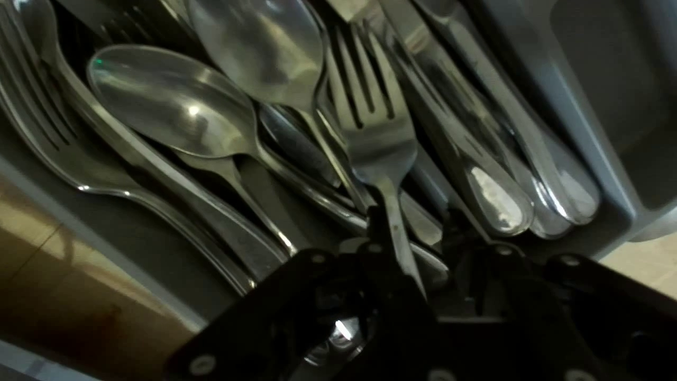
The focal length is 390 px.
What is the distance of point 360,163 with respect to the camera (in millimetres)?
145

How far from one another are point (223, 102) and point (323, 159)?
5.0 cm

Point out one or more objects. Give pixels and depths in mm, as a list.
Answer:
- spoon [174,100]: 148 mm
- fork [377,148]: 143 mm

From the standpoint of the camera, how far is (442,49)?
0.157 metres

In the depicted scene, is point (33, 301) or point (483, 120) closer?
point (483, 120)

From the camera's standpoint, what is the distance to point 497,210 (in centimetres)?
17.7

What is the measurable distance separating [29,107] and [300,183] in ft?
0.348

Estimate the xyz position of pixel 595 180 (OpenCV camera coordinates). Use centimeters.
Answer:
(11.7, -0.6, 17.9)

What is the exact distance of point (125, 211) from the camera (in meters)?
0.166

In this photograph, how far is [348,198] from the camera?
0.186 meters

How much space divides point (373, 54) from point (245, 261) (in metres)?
0.113

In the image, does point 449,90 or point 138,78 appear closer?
point 138,78

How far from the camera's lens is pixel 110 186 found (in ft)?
0.525

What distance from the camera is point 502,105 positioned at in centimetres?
16.3

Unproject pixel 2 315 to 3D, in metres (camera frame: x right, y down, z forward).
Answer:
(-0.181, 0.066, 0.207)

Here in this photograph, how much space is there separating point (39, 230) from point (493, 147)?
0.727ft

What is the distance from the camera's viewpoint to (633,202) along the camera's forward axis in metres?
0.175

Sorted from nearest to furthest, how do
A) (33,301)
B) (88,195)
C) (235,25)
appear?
(235,25), (88,195), (33,301)
